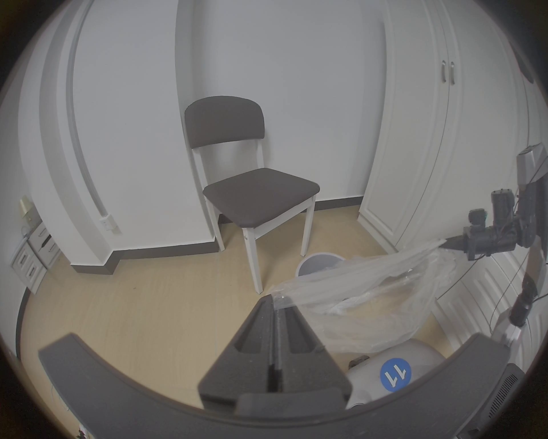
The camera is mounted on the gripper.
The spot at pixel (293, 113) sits 76.2 cm from the camera.
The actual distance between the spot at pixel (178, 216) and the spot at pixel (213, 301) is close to 46.0 cm.
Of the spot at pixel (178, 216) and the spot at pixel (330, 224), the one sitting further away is the spot at pixel (330, 224).
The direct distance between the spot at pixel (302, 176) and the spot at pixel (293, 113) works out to 42.2 cm.
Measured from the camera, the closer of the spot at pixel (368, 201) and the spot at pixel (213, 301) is the spot at pixel (213, 301).
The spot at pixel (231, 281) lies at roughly 71.2 cm from the camera.
